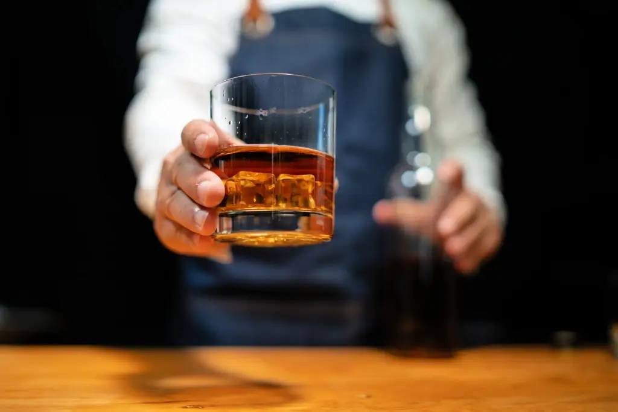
Estimate the distance that separates pixel (216, 161) and the drinking glass near (275, 160).
=> Approximately 3.9cm
How far back from the lens is the drinking glass near (275, 160)?
=> Approximately 45.5cm
What's the distance from my viewpoint to pixel (201, 158)?
=> Approximately 48.5cm
